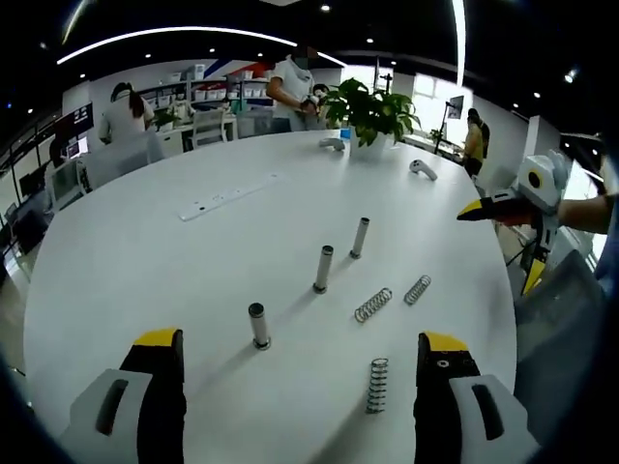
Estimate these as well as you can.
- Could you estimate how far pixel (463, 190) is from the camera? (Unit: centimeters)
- 64.4 cm
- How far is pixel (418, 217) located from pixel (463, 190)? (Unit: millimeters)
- 511 mm
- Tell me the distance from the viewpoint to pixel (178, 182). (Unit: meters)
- 0.467 m
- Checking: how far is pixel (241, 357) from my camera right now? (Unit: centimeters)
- 15.5 cm
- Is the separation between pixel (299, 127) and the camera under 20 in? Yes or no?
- no
